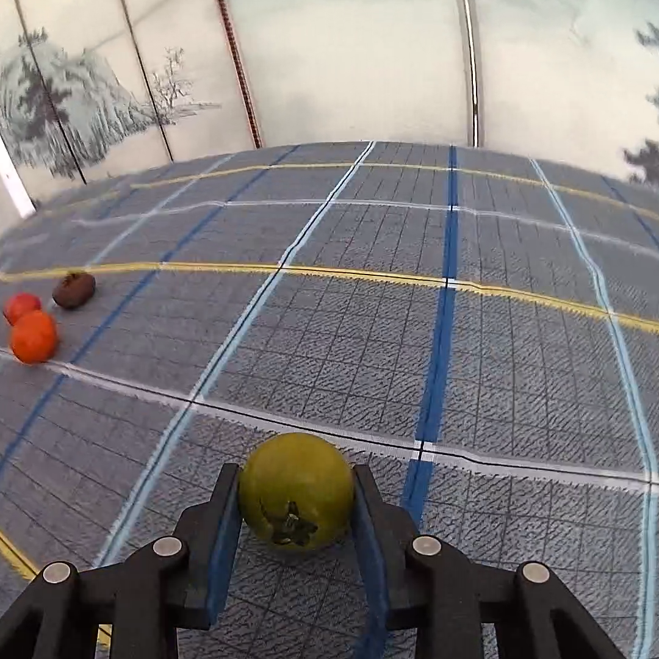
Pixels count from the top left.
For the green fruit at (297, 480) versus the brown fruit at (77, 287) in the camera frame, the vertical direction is down.
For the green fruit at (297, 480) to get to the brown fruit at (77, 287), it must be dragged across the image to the left.
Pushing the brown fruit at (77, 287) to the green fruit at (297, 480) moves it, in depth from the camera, closer
